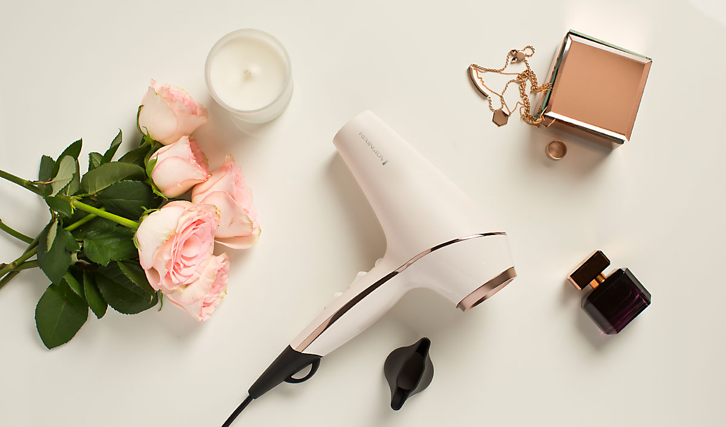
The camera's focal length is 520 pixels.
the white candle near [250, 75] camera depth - 48.1 centimetres
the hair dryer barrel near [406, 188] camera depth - 47.0 centimetres
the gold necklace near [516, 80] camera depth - 54.2 centimetres
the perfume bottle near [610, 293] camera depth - 51.5 centimetres
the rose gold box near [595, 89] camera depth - 50.2 centimetres
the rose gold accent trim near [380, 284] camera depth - 47.7 centimetres
